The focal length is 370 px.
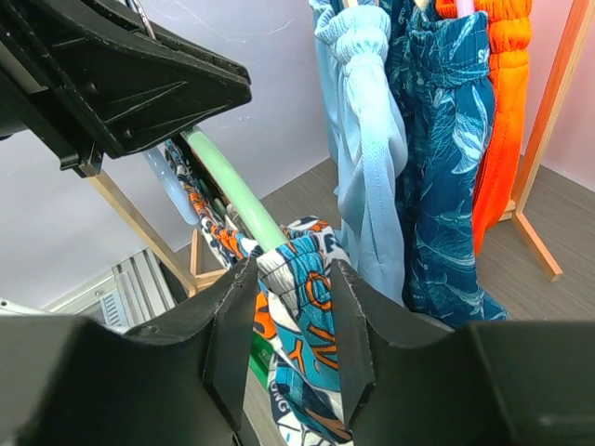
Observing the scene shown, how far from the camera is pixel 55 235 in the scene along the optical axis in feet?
2.174

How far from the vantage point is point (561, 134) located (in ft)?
2.116

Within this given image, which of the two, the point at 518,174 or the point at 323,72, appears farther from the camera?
the point at 518,174

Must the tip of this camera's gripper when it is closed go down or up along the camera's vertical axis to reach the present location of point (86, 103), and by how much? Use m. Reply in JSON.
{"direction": "up", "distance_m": 0.076}

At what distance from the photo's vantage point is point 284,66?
2.240 ft

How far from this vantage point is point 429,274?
0.397 m

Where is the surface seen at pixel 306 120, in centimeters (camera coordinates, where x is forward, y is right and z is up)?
(77.7, 1.6, 21.8)

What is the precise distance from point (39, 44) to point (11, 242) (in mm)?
629

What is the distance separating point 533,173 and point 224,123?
20.95 inches

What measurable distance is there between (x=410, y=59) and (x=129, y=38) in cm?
31.9

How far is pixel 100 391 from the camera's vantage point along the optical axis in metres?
0.033

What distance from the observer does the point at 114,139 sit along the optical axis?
7.66 inches

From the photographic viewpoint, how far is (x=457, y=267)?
35.2 centimetres

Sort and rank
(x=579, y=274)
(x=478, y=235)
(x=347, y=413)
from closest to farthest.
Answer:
(x=347, y=413), (x=478, y=235), (x=579, y=274)

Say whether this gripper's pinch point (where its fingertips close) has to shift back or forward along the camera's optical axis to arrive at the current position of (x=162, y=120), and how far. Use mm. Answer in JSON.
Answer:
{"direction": "forward", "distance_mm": 58}

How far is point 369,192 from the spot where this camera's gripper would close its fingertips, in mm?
128

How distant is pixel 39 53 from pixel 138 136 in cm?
6.0

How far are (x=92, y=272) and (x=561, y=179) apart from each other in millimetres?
942

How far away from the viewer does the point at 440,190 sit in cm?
30.0

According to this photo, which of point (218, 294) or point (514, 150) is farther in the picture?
point (514, 150)

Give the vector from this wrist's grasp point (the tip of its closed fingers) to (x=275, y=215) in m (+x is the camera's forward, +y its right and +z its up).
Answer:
(0.621, -0.046, 0.034)

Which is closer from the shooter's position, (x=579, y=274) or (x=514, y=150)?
(x=514, y=150)

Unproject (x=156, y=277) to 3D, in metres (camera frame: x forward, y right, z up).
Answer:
(0.736, -0.289, -0.111)

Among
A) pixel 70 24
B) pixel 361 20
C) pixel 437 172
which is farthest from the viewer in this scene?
pixel 437 172

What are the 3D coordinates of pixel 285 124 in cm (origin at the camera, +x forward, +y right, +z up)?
(75.8, -2.7, 20.5)

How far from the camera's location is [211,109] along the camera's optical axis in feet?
0.694

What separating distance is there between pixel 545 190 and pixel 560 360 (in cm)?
76.7
